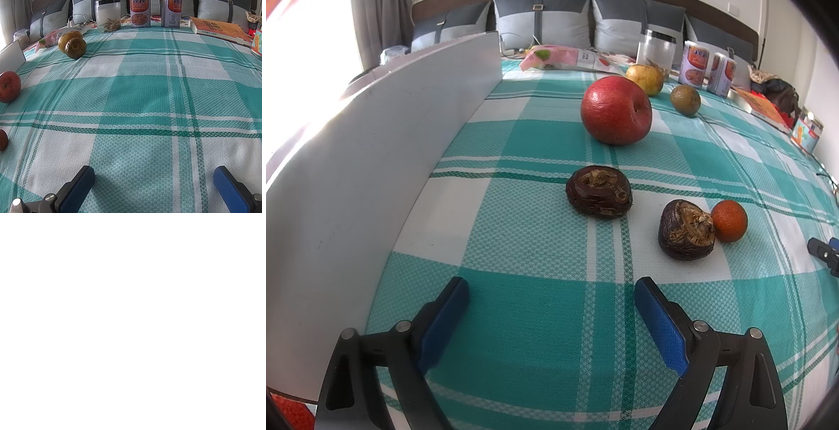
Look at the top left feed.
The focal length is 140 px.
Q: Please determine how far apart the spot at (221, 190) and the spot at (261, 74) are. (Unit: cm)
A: 26.7 centimetres.
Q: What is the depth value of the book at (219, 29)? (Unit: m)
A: 0.337 metres.
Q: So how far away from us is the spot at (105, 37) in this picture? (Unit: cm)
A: 36.8 centimetres.
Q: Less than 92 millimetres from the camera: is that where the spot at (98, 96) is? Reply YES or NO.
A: NO.
